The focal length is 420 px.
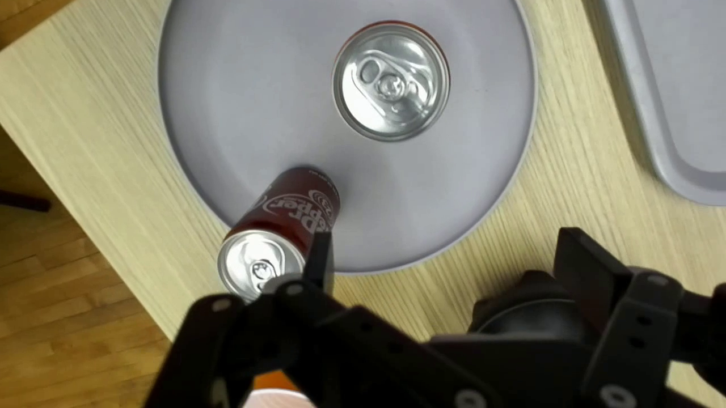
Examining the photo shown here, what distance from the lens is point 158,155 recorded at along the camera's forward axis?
335mm

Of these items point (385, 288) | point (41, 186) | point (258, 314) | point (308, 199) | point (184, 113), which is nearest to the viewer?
point (258, 314)

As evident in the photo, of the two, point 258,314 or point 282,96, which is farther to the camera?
point 282,96

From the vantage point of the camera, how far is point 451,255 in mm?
338

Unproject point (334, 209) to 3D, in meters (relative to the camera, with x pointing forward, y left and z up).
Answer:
(0.306, 0.022, -0.004)

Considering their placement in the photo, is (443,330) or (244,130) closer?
(244,130)

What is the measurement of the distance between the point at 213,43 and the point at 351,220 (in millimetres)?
164

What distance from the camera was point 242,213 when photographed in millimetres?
336

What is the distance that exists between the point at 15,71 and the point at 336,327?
1.235 ft

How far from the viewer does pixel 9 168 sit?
1166mm

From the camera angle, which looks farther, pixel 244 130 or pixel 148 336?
pixel 148 336

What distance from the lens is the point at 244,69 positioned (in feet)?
0.983

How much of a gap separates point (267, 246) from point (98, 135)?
0.208m

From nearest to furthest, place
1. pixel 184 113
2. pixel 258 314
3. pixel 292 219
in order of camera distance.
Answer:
pixel 258 314 → pixel 292 219 → pixel 184 113

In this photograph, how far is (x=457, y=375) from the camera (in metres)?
0.076

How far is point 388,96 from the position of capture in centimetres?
19.4

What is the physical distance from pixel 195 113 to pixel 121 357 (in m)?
1.393

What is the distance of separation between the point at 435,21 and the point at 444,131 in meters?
0.074

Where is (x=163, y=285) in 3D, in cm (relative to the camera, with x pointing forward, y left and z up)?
(38.2, 18.6, -7.5)

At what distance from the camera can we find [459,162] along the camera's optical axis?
30.7 cm

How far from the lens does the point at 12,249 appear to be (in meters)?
1.268

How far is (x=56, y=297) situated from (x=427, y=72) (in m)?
1.550

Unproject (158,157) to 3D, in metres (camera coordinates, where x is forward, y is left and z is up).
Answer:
(0.336, 0.167, 0.038)
